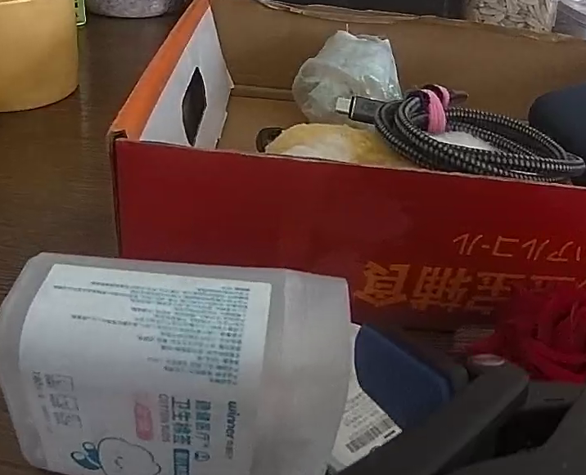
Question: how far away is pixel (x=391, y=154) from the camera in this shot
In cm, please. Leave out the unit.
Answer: 23.4

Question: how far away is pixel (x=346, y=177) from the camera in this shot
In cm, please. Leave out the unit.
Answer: 19.1

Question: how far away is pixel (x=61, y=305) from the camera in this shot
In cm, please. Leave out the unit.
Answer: 13.3

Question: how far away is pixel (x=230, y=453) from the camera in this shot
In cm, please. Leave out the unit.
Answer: 14.3

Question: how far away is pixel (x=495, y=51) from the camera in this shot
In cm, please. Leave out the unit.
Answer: 39.2

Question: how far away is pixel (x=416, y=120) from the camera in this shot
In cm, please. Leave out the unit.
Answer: 25.6

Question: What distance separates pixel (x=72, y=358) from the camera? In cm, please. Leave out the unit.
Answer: 12.6

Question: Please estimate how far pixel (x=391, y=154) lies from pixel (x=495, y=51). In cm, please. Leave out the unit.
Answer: 21.1

